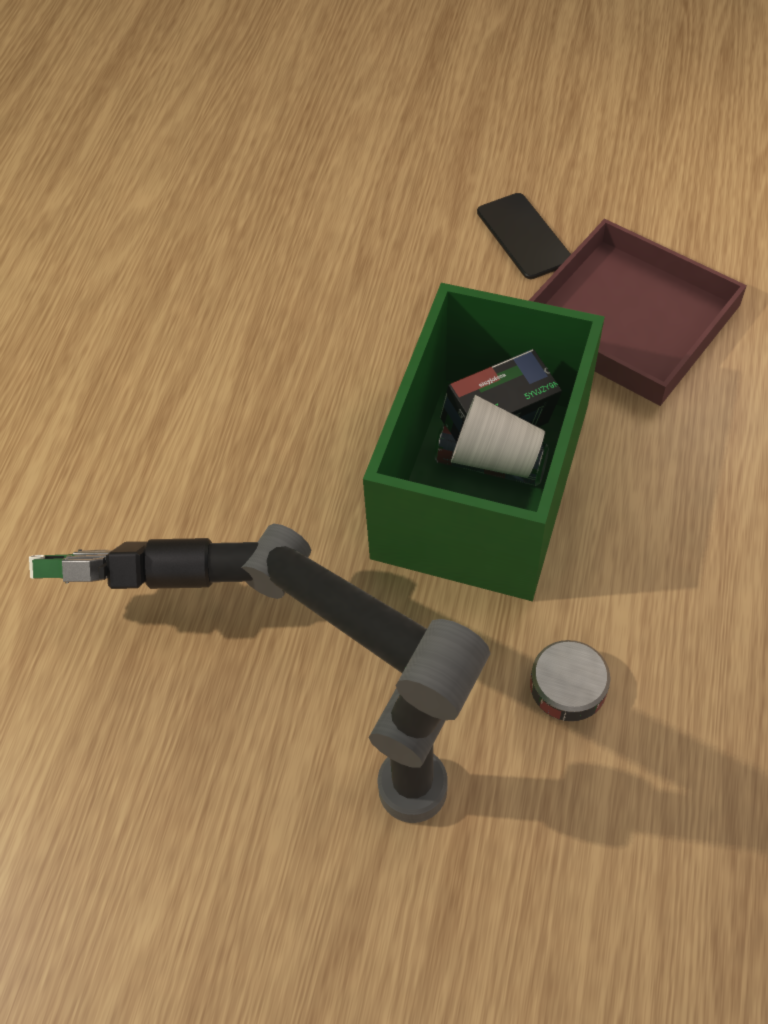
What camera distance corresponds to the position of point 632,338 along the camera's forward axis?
152.6 cm

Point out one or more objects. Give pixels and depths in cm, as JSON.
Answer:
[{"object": "tray", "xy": [643, 306], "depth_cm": 155.7}, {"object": "can", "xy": [569, 680], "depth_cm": 122.5}]

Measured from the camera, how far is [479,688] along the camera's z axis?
126.2cm

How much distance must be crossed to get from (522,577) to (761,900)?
412 millimetres

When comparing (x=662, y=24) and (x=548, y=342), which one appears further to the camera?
(x=662, y=24)

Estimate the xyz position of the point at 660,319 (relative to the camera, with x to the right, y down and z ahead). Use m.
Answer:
(0.377, -0.262, 1.543)

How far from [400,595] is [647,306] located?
56.1 centimetres

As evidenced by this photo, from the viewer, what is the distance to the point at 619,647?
1.283m

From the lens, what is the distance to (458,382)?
1.331m

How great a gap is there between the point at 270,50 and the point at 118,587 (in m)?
1.114

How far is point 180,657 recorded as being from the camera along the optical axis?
4.248 feet

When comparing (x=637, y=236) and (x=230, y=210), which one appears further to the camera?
(x=230, y=210)

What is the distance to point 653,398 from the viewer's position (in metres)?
1.464

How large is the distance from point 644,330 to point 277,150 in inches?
25.58

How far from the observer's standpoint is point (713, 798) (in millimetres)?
1185

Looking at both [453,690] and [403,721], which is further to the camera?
[403,721]

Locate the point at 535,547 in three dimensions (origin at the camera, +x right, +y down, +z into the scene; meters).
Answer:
(0.163, 0.038, 1.219)

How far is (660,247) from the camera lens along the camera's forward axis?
1567mm
